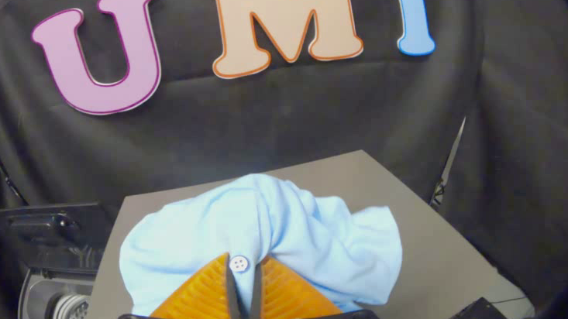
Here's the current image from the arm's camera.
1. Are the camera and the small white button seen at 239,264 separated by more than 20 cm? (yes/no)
No
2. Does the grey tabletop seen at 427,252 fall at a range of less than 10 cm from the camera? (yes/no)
No
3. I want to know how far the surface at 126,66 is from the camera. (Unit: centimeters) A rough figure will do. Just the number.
38
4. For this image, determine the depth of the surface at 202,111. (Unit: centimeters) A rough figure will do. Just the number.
47
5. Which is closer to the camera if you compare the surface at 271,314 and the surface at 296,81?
surface at 271,314
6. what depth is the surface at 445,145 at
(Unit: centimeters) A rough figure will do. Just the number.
75
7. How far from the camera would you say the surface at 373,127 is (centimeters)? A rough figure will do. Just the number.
61
